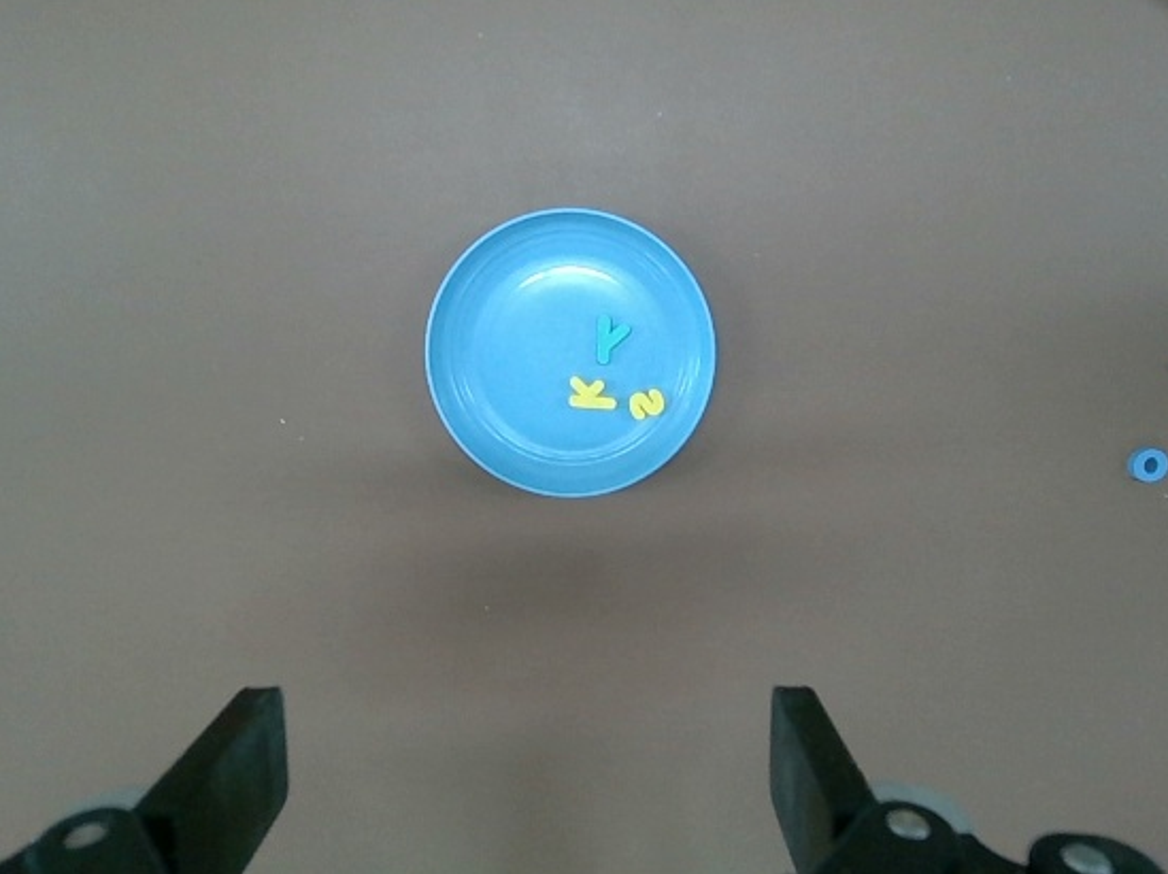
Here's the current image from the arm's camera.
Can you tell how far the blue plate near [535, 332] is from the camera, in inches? 22.7
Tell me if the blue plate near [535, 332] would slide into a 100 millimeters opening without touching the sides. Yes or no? no
